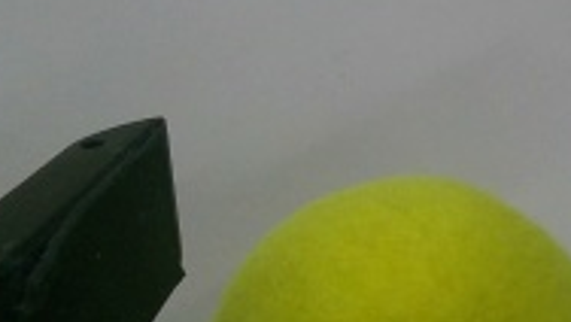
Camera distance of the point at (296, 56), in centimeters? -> Approximately 17.0 cm.
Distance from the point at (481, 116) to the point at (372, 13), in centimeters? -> About 4.1 cm, straight-line.
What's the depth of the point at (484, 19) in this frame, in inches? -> That's 7.0 in.
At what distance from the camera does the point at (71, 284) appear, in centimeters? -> Depth: 7.5 cm.
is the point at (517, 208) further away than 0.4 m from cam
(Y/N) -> N
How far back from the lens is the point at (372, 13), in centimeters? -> The camera is 17.6 cm from the point at (372, 13).
